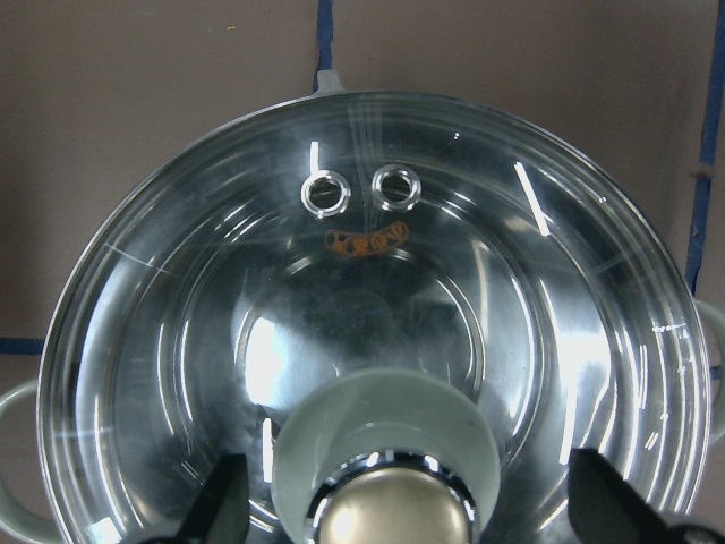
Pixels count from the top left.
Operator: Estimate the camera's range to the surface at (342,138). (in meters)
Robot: 0.208
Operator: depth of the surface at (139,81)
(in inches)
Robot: 11.8
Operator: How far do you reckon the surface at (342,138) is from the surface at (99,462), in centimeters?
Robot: 15.5
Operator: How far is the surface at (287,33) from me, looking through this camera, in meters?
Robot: 0.302
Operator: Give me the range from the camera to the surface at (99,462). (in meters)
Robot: 0.197
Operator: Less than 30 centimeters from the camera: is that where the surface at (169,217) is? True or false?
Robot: True.
